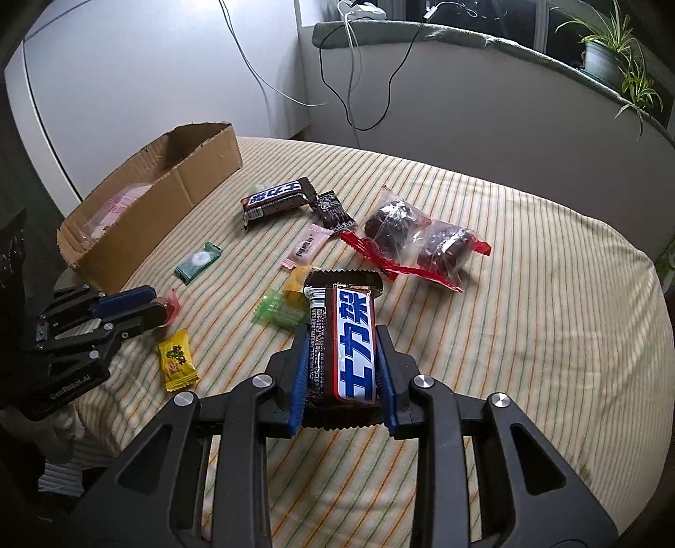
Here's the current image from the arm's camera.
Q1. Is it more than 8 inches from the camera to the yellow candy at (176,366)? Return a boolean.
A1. False

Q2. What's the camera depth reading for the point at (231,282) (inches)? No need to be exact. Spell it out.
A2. Eight inches

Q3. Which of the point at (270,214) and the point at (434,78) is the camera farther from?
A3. The point at (434,78)

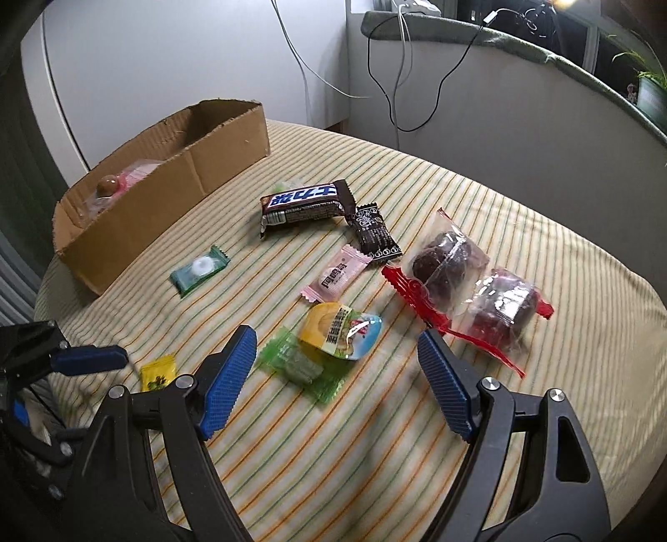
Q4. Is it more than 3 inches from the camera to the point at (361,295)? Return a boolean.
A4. True

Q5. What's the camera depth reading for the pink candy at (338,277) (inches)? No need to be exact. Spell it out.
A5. Six inches

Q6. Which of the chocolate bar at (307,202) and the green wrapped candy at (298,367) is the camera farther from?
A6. The chocolate bar

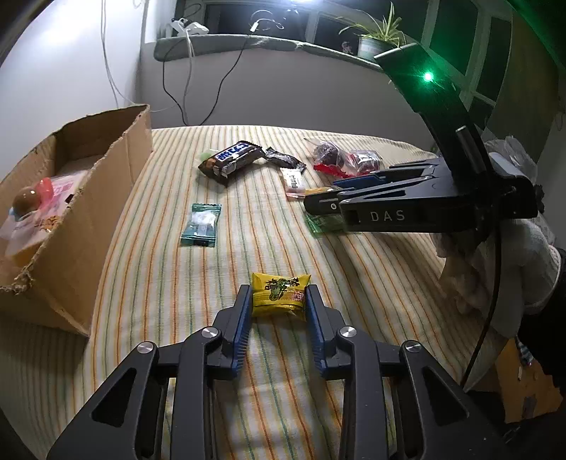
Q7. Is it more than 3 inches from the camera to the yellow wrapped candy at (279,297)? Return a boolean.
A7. True

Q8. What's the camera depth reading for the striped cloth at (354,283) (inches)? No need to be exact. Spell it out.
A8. Six inches

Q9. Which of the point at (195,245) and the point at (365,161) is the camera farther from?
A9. The point at (365,161)

